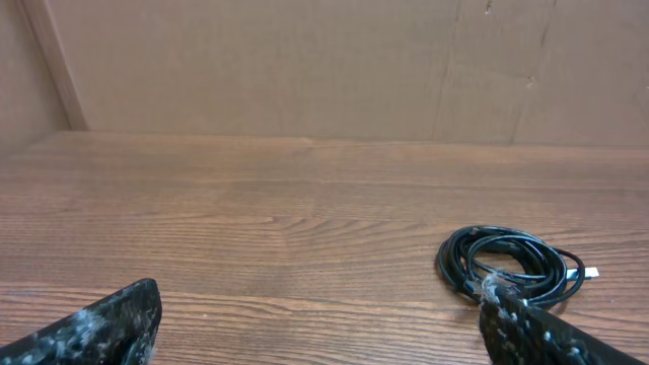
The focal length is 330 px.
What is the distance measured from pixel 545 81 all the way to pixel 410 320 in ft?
1.644

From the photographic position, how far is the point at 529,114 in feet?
1.915

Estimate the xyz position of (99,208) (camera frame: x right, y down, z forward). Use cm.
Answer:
(-28.9, 3.2, 41.9)

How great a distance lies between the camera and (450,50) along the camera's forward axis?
0.538 m

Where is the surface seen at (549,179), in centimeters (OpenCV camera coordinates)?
(33.8, -0.5, 49.3)

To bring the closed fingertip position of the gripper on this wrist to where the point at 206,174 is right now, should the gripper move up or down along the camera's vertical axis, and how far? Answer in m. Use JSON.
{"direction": "up", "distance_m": 0.047}

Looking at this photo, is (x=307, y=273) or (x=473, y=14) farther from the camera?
(x=473, y=14)

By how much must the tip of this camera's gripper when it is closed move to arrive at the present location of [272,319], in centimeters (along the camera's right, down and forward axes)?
(-4.4, 8.3, 18.5)

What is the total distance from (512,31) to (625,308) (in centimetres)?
42.2

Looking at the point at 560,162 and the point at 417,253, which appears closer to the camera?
the point at 417,253

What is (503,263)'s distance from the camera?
13.38 inches

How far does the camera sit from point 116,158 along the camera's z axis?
0.541m

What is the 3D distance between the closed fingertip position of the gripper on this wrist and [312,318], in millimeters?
204

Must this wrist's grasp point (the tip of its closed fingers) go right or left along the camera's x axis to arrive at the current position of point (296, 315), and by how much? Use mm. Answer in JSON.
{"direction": "left", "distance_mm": 24}

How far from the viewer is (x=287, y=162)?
53.2 cm

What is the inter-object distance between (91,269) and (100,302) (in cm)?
31.9

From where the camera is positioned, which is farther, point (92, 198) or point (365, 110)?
point (365, 110)

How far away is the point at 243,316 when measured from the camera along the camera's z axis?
0.930ft

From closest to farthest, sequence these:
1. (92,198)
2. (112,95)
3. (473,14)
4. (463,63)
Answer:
(92,198), (473,14), (463,63), (112,95)

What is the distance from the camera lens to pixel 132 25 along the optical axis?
54.3 centimetres

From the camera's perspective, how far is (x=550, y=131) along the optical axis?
0.597m

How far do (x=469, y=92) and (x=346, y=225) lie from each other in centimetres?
35.4

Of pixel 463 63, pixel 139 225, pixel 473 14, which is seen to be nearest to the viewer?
pixel 139 225

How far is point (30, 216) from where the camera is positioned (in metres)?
0.403

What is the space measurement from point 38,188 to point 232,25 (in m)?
0.375

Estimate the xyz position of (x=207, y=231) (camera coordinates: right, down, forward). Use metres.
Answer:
(-0.137, 0.056, 0.380)

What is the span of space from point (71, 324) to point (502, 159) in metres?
0.600
